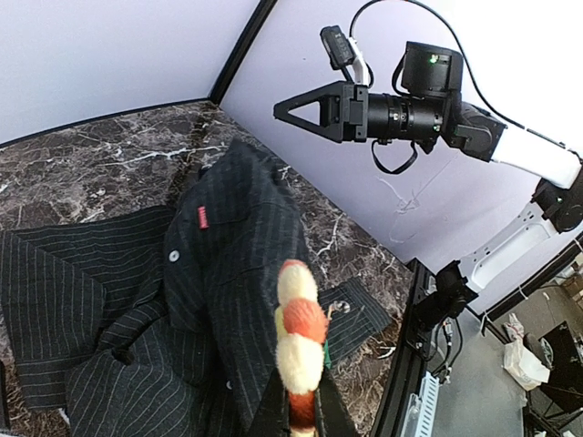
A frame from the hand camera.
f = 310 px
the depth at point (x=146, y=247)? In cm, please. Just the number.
39.5
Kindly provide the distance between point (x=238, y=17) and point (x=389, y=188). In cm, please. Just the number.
56.9
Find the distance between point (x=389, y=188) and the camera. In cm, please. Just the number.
73.5
